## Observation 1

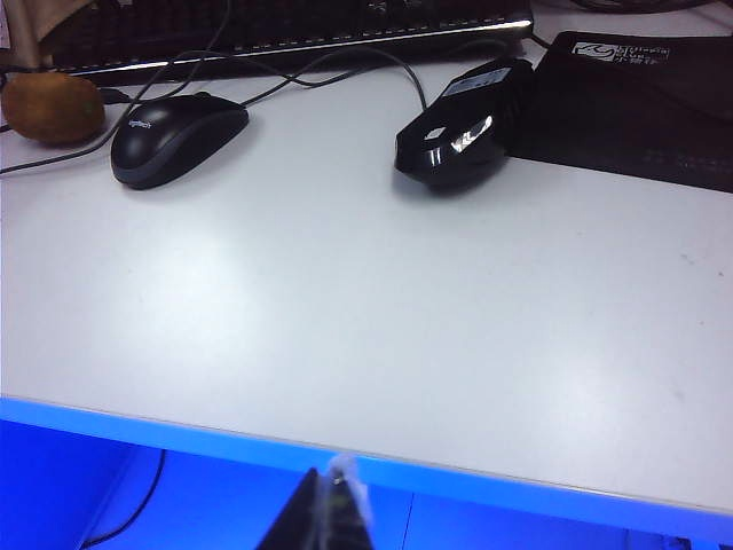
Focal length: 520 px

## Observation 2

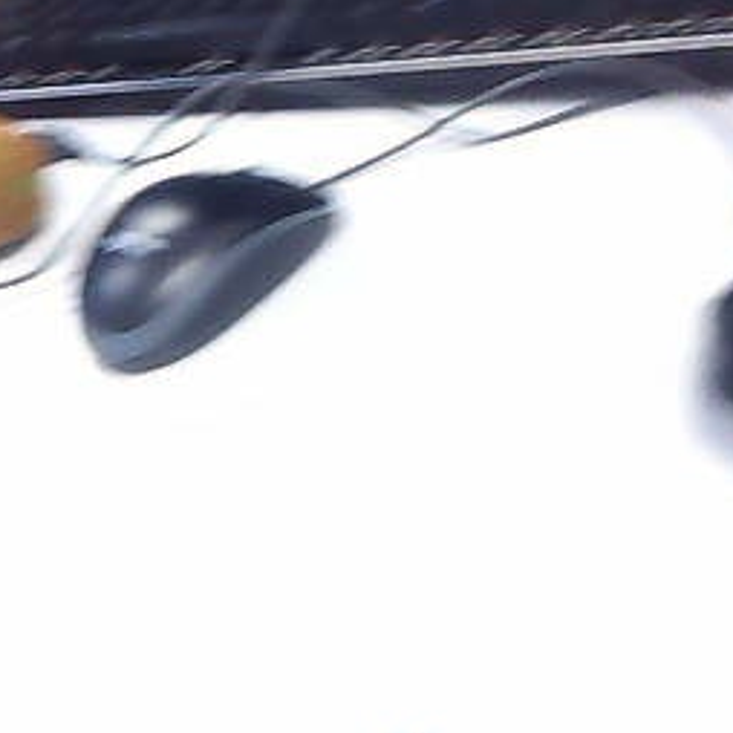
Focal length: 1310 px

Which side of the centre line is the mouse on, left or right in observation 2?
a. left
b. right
a
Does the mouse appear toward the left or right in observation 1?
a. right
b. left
b
